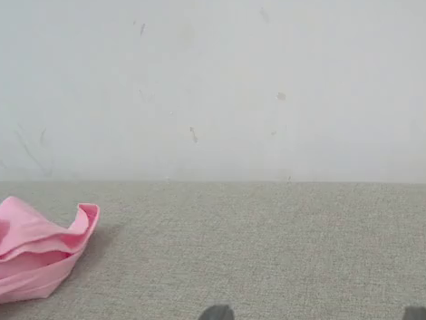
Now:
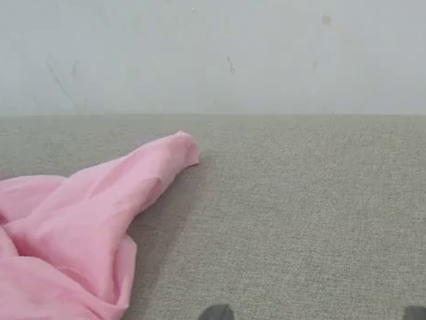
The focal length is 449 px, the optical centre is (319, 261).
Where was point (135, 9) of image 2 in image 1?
[102, 84]
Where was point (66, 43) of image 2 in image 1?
[34, 112]
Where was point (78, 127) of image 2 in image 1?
[42, 195]
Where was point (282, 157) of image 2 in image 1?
[237, 225]
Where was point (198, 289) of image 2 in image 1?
out of view
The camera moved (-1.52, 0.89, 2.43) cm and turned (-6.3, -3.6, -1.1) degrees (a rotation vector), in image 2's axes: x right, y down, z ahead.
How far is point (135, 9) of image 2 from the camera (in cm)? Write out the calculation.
In image 1: (102, 84)
Lens distortion: too large to triangulate
Depth ≈ 52.2 cm
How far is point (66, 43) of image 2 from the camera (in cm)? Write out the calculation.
In image 1: (34, 112)
Lens distortion: too large to triangulate
Depth ≈ 57.2 cm
